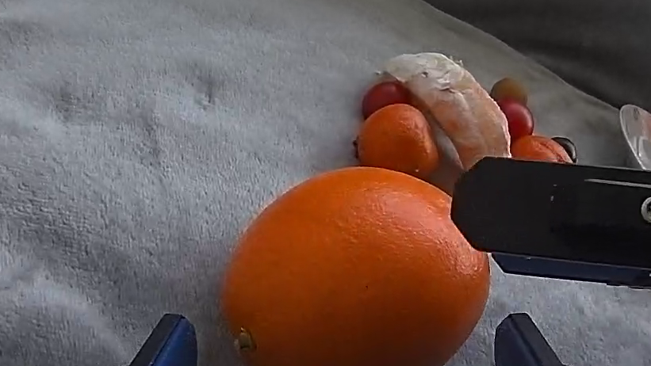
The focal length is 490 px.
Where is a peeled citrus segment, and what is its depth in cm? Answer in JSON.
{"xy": [446, 92], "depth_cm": 21.8}
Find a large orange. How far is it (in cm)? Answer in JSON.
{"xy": [354, 285], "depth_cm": 10.6}
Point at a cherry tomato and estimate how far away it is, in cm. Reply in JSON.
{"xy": [388, 92], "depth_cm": 23.3}
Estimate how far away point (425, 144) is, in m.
0.204
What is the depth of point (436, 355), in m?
0.118
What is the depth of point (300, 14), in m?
0.271
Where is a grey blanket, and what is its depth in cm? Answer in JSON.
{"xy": [32, 160], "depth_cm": 13.8}
